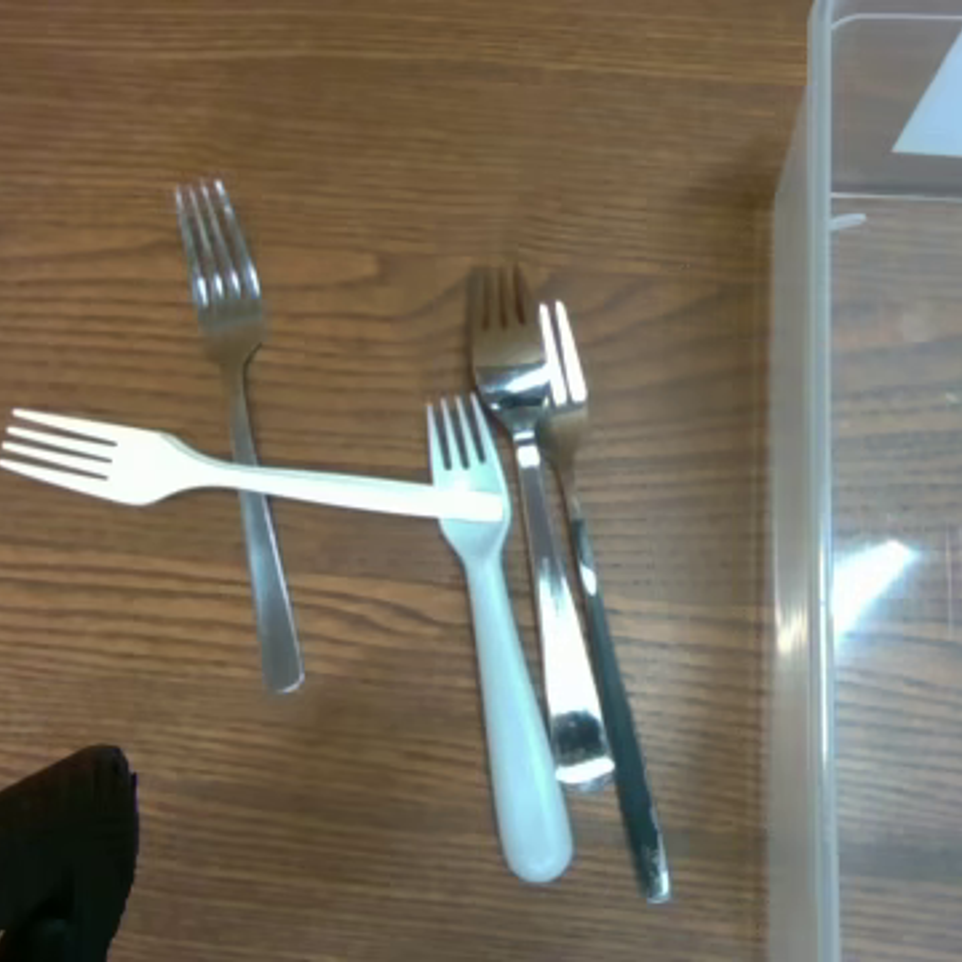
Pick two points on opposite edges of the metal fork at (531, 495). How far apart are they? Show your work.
Real size ≈ 18.7 cm
Edge pixels: (494, 271), (580, 790)
Size in pixels = √((580 - 494)² + (790 - 271)²) = 526 px
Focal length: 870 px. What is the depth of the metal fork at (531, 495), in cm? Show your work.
Distance from the camera = focal length × real size / size in pixels = 870 × 18.7 / 526 = 30.9 cm
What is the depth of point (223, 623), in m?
0.30
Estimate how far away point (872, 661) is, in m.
0.29
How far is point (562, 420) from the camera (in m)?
0.31
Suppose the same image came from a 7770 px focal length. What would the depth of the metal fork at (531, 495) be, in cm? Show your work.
Distance from the camera = focal length × real size / size in pixels = 7770 × 18.7 / 526 = 276.2 cm
